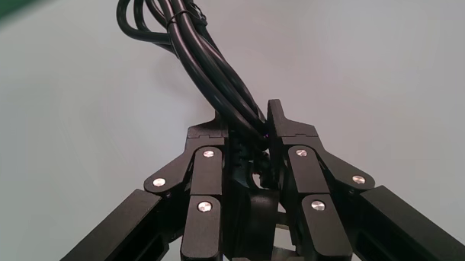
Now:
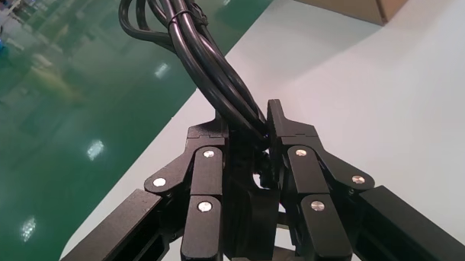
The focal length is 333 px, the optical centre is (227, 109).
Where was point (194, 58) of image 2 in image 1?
on the gripper
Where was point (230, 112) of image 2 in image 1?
on the gripper
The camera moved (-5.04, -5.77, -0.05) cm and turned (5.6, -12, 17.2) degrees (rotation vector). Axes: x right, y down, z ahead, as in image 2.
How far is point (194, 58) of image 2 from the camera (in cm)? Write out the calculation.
Same point in image 1: it moves with the camera, so can't triangulate
Estimated depth ≈ 14.2 cm
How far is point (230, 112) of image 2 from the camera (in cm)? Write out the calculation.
Same point in image 1: it moves with the camera, so can't triangulate
Estimated depth ≈ 14.2 cm
